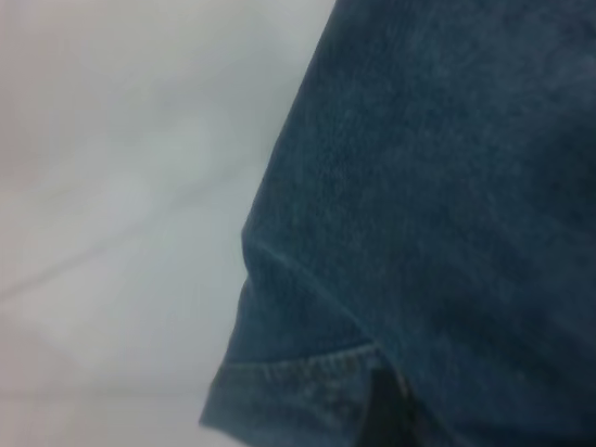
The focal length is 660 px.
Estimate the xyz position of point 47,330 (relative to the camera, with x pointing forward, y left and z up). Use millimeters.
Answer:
(320, 120, -51)

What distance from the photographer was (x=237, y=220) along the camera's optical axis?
0.283m

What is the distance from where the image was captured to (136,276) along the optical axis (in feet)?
0.990

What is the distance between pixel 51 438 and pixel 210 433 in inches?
3.41

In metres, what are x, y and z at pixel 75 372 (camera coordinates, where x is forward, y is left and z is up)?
(0.315, 0.105, -0.071)

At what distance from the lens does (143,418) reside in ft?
0.986

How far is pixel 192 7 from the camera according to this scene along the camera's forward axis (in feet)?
0.947

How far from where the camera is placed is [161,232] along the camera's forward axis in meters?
0.297

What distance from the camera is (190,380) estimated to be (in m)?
0.293

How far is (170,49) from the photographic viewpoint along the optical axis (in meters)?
0.293

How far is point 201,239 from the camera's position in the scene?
28.9 centimetres

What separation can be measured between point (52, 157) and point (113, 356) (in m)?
0.098

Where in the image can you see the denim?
(479, 187)

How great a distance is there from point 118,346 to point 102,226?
0.184 feet
